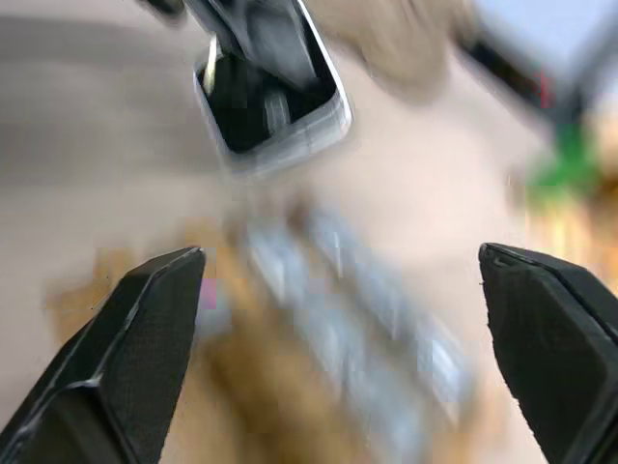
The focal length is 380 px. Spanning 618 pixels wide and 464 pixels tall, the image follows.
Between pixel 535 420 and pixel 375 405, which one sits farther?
pixel 375 405

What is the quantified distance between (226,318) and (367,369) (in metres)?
0.07

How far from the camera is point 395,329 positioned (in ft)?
0.68

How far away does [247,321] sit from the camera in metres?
0.19

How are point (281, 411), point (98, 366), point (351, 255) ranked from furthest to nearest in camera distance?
point (351, 255)
point (281, 411)
point (98, 366)

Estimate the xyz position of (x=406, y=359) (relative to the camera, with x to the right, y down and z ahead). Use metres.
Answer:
(0.054, 0.068, 0.201)

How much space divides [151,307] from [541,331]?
7.3 cm

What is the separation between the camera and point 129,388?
63 mm

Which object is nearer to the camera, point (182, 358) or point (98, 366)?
point (98, 366)

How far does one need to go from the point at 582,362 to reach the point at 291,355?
0.454ft

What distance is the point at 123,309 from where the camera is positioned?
0.218 feet

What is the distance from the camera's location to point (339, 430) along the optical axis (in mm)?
170

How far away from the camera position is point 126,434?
0.202 ft

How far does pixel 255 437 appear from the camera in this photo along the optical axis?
0.16m

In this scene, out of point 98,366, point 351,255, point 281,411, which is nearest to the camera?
point 98,366

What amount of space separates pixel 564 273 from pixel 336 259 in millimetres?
159

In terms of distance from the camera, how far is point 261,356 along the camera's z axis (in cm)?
18.2

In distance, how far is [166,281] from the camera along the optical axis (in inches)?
3.06

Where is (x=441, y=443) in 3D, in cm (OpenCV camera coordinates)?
(6.4, 9.9, 17.7)

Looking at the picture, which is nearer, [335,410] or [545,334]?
[545,334]

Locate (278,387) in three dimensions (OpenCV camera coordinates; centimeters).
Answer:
(-1.2, 7.2, 17.5)

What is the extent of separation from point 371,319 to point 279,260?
0.196 ft

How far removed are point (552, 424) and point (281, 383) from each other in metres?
0.13
